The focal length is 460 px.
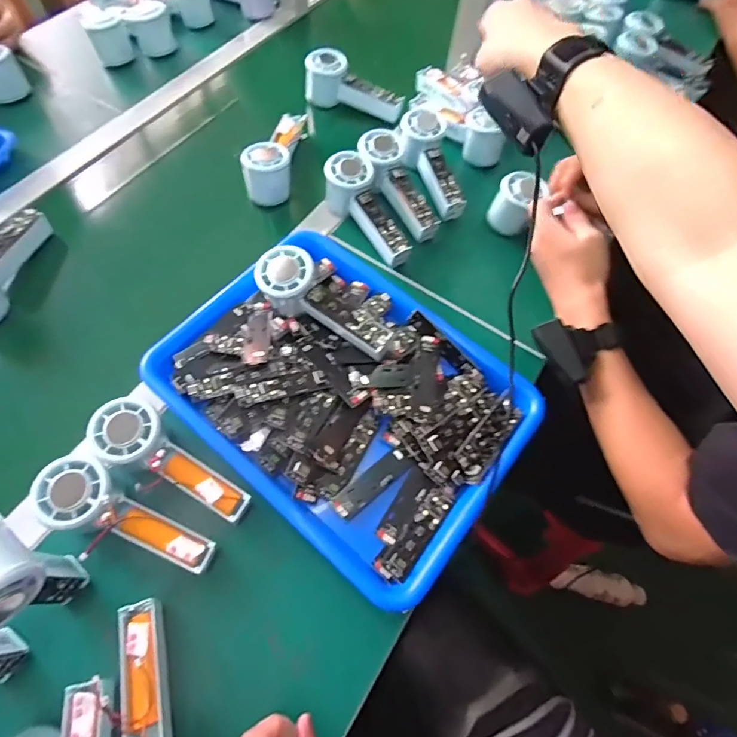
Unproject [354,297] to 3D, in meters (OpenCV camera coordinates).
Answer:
(-0.016, -0.079, 0.507)

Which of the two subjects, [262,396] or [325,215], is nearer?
[262,396]

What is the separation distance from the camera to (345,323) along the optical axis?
17.66 inches

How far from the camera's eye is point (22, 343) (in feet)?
1.78

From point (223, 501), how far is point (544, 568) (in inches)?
33.28

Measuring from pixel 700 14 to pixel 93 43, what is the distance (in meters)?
1.15

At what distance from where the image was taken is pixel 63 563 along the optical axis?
15.18 inches

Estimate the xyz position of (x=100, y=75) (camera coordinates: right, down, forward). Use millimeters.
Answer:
(-439, -480, 705)

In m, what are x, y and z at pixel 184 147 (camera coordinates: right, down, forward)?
(-0.335, -0.402, 0.802)

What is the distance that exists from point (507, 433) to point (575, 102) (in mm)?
288

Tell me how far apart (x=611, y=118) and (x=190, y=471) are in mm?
431

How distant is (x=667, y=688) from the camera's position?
1.05 metres

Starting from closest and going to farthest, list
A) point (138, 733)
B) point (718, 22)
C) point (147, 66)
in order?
point (138, 733), point (147, 66), point (718, 22)

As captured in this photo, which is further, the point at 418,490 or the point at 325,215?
the point at 325,215

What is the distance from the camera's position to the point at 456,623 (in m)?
0.52

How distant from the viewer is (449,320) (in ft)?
1.84

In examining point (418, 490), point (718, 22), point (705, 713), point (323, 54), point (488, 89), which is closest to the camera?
point (488, 89)

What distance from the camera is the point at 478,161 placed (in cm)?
65.3

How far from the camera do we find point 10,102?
0.64 meters

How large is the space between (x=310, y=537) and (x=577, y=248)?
0.40 m

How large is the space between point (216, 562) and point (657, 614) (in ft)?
3.54

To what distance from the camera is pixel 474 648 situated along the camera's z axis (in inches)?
19.89
